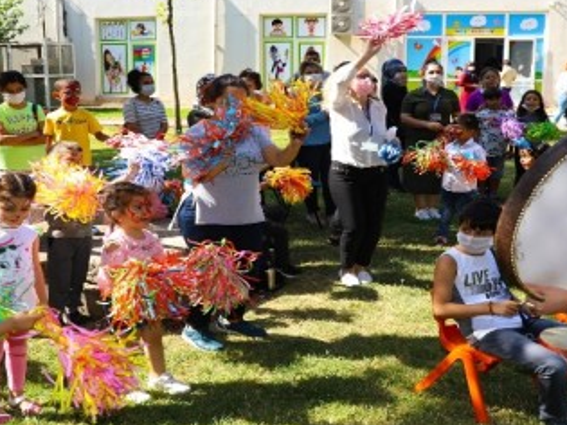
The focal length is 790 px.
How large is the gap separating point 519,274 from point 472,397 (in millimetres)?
1186

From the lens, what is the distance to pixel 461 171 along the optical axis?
782 centimetres

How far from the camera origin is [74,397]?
4.12 meters

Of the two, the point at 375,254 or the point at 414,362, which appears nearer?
the point at 414,362

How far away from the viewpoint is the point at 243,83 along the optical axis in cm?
538

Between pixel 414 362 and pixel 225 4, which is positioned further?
pixel 225 4

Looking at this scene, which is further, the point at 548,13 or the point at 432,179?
the point at 548,13

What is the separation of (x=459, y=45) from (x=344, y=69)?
17300mm

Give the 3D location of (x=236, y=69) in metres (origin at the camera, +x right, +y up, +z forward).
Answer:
(-1.45, 4.43, 24.30)

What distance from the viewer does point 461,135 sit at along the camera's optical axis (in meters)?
8.07

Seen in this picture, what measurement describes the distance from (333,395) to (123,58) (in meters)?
22.6

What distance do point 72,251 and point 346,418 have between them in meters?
2.26

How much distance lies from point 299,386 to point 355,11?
63.7 ft

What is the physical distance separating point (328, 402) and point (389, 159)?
2.59m

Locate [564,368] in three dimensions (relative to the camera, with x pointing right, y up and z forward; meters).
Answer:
(1.38, -0.76, 3.97)

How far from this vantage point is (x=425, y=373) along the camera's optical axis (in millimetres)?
4873

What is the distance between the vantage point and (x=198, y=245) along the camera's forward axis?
499 centimetres

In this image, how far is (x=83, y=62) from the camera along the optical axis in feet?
84.4

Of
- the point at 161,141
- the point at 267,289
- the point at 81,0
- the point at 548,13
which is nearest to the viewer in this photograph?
the point at 161,141

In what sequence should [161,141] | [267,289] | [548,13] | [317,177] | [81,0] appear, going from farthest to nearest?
[81,0] → [548,13] → [317,177] → [267,289] → [161,141]

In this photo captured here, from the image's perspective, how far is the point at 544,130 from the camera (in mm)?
8478

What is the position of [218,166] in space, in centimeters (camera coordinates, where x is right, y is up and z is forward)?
(-41, 30, 505)

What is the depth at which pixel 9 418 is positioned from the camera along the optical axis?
4.23m
